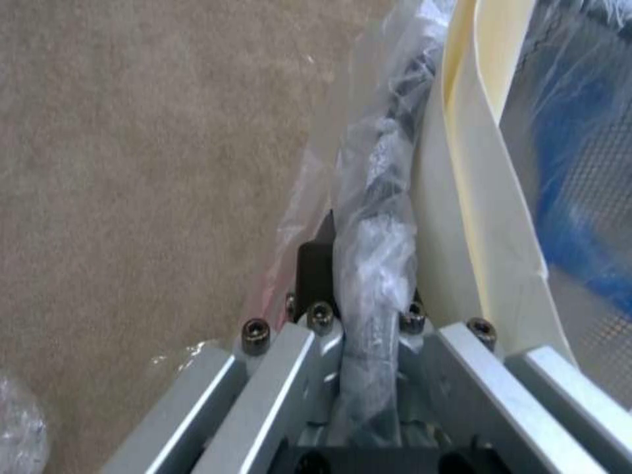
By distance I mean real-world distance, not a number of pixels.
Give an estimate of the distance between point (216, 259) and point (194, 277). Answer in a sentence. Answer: The distance is about 3.7 cm.
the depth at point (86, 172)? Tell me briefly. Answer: About 44.1 cm.
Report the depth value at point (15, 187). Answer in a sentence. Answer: Its depth is about 40.0 cm.
